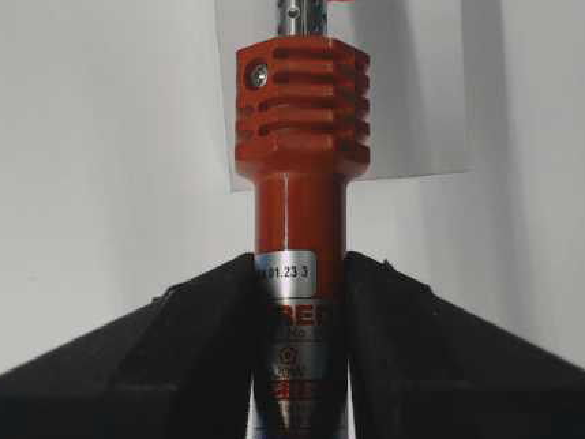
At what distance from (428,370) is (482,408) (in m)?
0.013

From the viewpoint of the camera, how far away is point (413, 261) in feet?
0.704

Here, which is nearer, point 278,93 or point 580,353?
point 278,93

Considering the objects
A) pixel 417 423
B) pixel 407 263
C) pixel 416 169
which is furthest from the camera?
pixel 407 263

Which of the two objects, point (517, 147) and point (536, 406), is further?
point (517, 147)

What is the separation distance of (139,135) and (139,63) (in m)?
0.017

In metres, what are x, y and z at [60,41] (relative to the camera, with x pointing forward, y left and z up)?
(0.213, 0.055, 0.042)

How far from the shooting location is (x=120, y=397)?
80mm

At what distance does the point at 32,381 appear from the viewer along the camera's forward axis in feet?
0.279

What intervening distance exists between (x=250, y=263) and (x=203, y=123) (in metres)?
0.069

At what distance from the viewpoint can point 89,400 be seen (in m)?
0.080

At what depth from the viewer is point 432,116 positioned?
0.185 metres

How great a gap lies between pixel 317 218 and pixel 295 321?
0.018 metres

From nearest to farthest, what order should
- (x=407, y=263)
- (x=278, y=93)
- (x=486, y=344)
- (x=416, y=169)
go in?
1. (x=486, y=344)
2. (x=278, y=93)
3. (x=416, y=169)
4. (x=407, y=263)

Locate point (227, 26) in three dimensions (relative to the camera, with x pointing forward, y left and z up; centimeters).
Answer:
(18.0, 1.3, 3.9)

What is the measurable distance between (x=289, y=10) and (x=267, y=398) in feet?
0.223

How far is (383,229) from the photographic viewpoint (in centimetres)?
21.4

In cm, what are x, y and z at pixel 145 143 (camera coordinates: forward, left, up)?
(21.4, 3.5, 1.8)

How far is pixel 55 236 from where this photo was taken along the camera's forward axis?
0.216 m

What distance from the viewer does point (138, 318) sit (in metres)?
0.110

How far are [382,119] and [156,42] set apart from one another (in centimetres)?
6.2

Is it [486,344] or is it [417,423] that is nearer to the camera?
[417,423]

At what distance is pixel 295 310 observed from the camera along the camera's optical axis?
147 mm
